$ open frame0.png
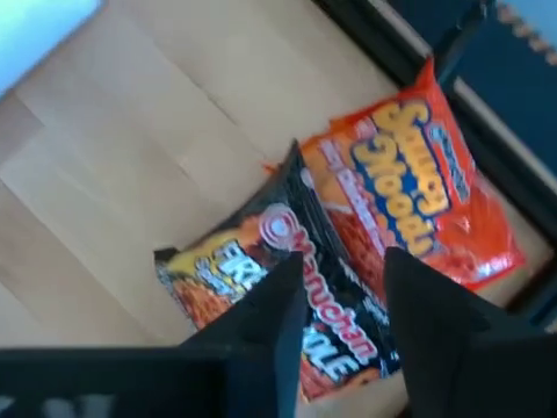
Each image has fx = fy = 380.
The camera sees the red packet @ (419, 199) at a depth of 20.4 centimetres.
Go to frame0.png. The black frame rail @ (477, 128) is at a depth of 24.3 centimetres.
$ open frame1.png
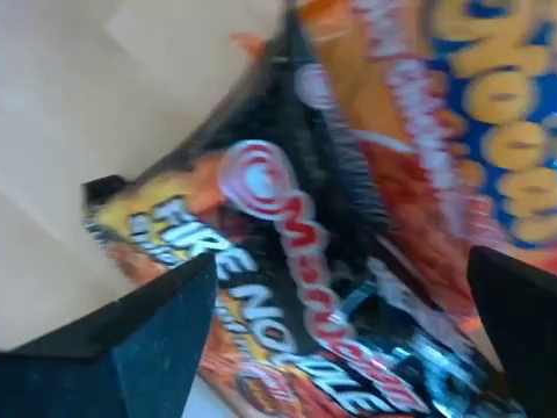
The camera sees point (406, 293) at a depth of 9.8 centimetres.
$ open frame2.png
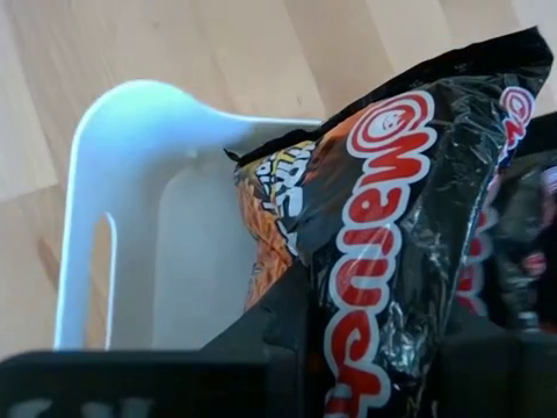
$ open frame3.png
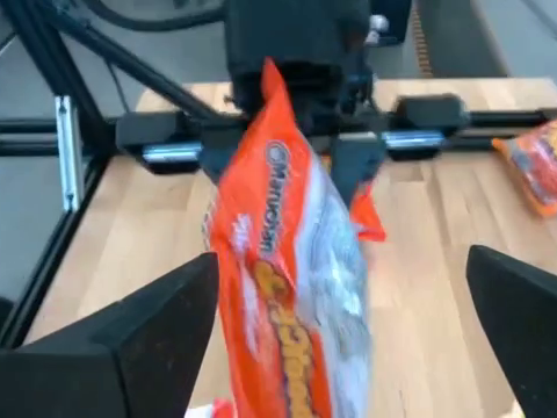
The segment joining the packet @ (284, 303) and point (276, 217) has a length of 2.7 centimetres.
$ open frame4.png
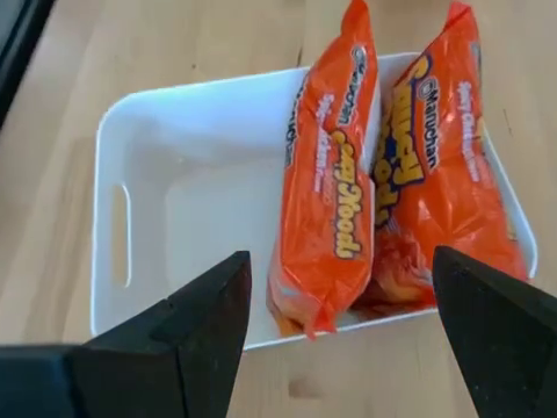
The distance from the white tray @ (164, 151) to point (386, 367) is 19.7 centimetres.
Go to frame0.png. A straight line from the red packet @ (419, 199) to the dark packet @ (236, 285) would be 11.2 centimetres long.
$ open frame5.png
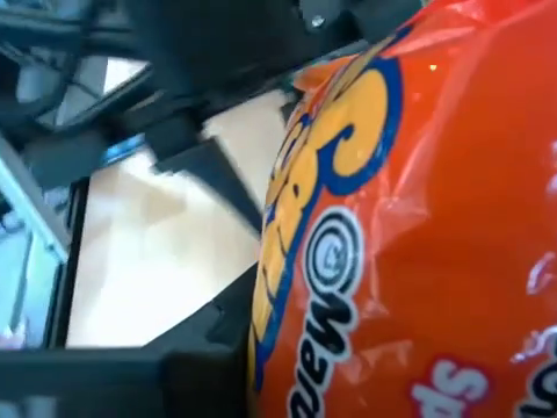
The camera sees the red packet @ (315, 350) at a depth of 5.9 centimetres.
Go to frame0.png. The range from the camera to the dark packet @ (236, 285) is 21.3 centimetres.
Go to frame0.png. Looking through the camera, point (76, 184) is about 26.4 centimetres away.
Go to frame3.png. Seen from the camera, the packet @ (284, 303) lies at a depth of 11.7 centimetres.
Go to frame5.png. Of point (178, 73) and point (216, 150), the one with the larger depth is point (216, 150).
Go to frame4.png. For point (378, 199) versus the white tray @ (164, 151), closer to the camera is point (378, 199).
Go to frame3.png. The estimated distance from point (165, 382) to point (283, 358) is 5.1 centimetres.
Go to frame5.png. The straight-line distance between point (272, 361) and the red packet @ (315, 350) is 0.9 centimetres.
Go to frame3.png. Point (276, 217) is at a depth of 11.7 centimetres.
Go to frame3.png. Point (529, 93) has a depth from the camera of 60.8 centimetres.
